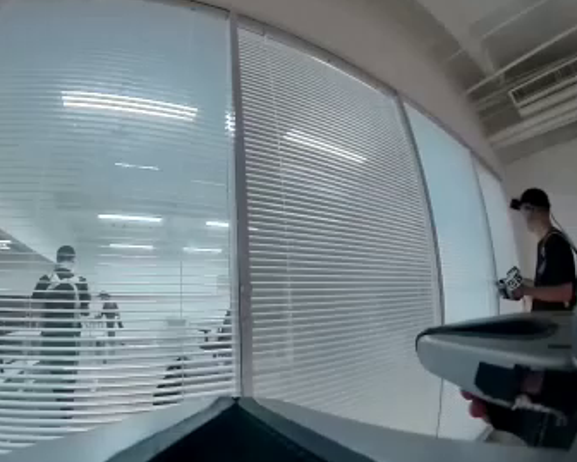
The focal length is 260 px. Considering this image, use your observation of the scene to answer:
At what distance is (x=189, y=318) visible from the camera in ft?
1.847

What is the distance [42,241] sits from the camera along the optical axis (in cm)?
42.2

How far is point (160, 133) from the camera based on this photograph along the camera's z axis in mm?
660

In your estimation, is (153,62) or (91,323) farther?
(153,62)

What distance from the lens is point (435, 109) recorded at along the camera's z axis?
5.347 feet

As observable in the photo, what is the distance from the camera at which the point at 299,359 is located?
682 mm

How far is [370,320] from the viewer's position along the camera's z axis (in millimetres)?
869

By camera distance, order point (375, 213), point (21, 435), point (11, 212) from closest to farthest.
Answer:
point (21, 435) < point (11, 212) < point (375, 213)

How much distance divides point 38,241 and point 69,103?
0.401 m

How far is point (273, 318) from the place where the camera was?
0.674 metres

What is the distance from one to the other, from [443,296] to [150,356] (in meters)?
1.218

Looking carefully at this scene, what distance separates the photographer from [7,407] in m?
0.260

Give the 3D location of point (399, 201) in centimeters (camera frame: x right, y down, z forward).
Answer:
(48.7, -13.5, 115.3)

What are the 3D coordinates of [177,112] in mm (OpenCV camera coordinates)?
(-311, -363, 707)

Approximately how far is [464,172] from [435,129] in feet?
1.104

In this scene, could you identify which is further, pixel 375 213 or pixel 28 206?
pixel 375 213

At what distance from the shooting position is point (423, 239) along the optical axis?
3.907 ft

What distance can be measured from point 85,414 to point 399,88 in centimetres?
195.3

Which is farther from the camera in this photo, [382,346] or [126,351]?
[382,346]

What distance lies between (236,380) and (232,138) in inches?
27.31

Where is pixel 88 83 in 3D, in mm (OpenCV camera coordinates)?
(-545, -461, 582)

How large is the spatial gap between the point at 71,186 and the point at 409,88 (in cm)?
179.7

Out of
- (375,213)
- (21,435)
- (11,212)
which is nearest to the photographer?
(21,435)
